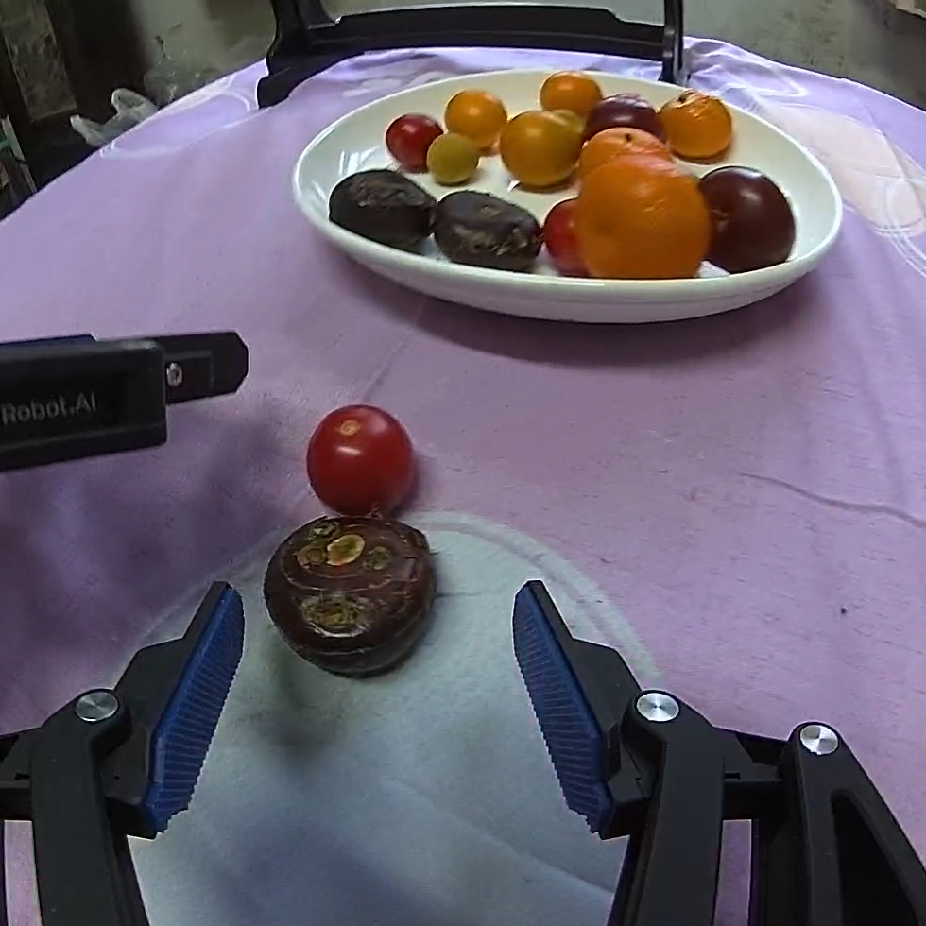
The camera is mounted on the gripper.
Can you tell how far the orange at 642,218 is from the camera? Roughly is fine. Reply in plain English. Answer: 146 mm.
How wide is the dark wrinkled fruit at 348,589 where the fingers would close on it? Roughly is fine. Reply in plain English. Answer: About 40 mm across.
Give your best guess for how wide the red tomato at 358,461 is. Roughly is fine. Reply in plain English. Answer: About 28 mm, judging by the image.
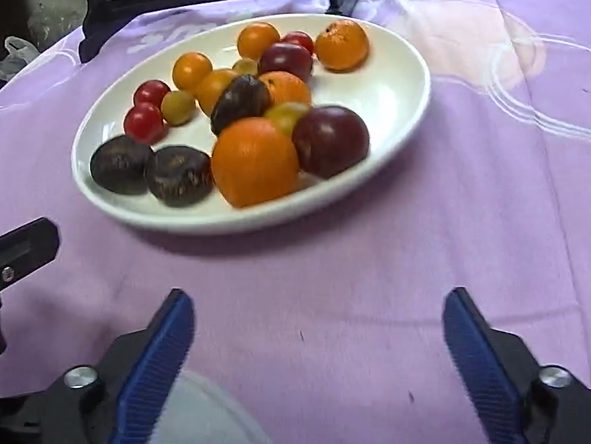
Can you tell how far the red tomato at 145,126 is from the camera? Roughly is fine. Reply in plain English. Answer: 278 mm.
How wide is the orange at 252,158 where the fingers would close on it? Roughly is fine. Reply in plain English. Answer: About 42 mm across.
